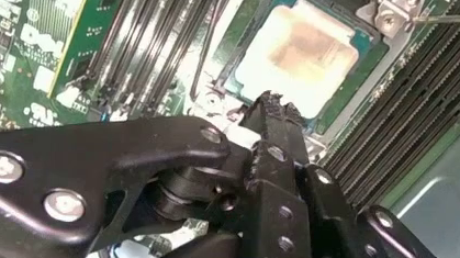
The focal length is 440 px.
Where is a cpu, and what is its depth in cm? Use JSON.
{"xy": [301, 54], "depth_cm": 18.6}
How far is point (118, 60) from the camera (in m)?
0.196
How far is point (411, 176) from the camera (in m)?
0.223
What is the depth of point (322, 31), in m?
0.181
